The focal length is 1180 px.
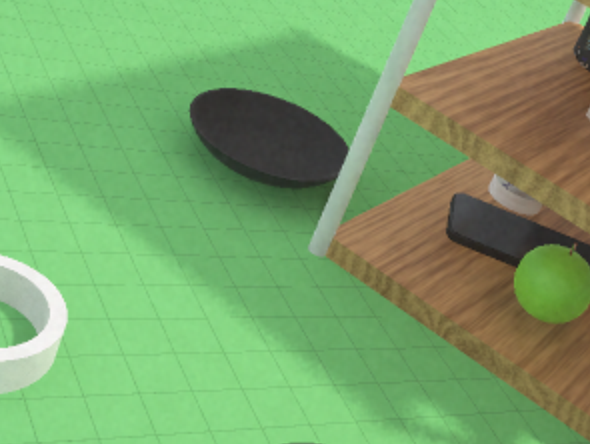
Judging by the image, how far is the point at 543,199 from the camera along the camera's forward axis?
0.77 m

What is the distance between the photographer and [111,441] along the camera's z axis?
65.7 centimetres

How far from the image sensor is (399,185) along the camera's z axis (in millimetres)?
1021

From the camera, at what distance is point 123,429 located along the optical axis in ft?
2.19

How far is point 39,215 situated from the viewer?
0.81 metres

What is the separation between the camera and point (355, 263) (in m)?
0.87

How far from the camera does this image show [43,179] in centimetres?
84.4

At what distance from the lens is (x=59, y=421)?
657 mm
